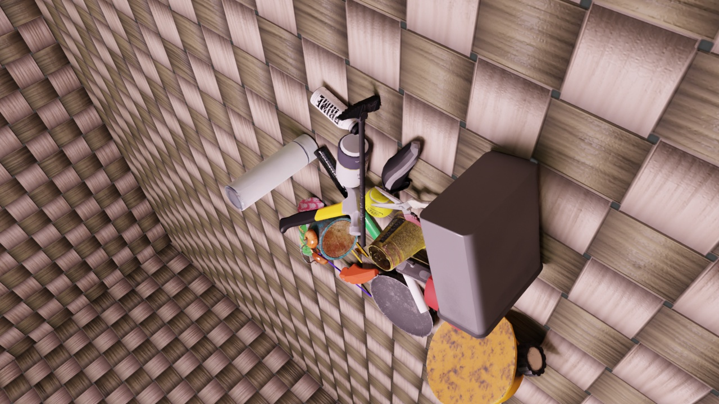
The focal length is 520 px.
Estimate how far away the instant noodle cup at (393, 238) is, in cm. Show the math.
Opposite edges: (417, 223), (378, 267)
Actual size parallel to the image plane ≈ 12.4 cm
Size in the image = sqrt((417 - 378)^2 + (267 - 223)^2) = 59 px
Distance from the camera = focal length * actual size / size in the image = 520 * 12.4 / 59 = 109.3 cm
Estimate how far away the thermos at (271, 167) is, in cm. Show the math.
Opposite edges: (229, 201), (314, 141)
Actual size parallel to the image plane ≈ 23.5 cm
Size in the image = sqrt((314 - 229)^2 + (201 - 141)^2) = 104 px
Distance from the camera = focal length * actual size / size in the image = 520 * 23.5 / 104 = 117.5 cm
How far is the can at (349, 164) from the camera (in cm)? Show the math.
Opposite edges: (347, 134), (347, 188)
Actual size parallel to the image plane ≈ 11.2 cm
Size in the image = 188 - 134 = 54 px
Distance from the camera = focal length * actual size / size in the image = 520 * 11.2 / 54 = 107.9 cm
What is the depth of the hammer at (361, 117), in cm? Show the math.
Opposite edges: (376, 92), (360, 246)
Actual size parallel to the image plane ≈ 29.5 cm
Size in the image = sqrt((376 - 360)^2 + (246 - 92)^2) = 155 px
Distance from the camera = focal length * actual size / size in the image = 520 * 29.5 / 155 = 99.0 cm
